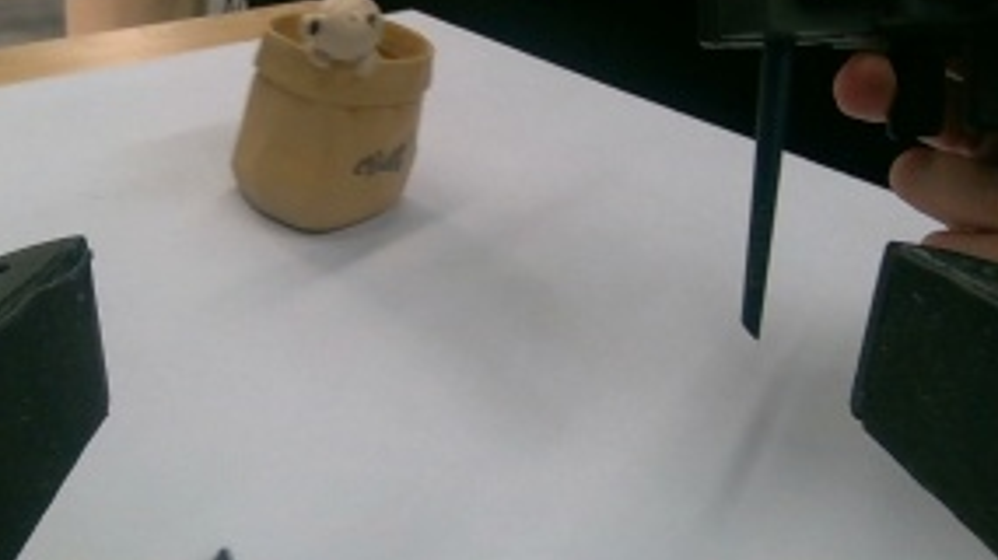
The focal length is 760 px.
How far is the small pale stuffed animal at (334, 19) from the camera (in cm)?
28.1
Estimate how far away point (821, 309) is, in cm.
35.9
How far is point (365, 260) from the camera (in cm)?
32.5
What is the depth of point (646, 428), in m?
0.267
